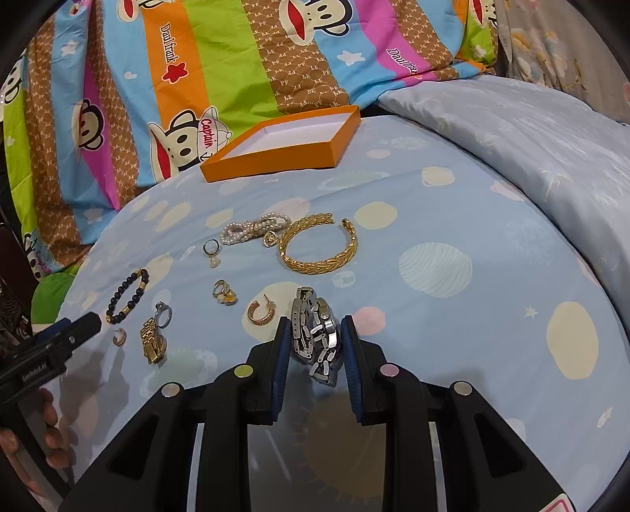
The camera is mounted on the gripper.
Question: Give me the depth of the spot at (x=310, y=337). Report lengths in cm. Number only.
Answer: 11.5

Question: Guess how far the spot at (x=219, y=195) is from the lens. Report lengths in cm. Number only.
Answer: 28.9

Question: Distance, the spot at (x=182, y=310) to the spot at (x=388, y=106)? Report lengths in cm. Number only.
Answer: 46.9

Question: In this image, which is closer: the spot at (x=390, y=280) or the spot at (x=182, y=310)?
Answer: spot at (x=390, y=280)

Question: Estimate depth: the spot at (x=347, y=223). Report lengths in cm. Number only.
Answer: 18.3

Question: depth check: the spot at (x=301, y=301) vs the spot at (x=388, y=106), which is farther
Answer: spot at (x=388, y=106)

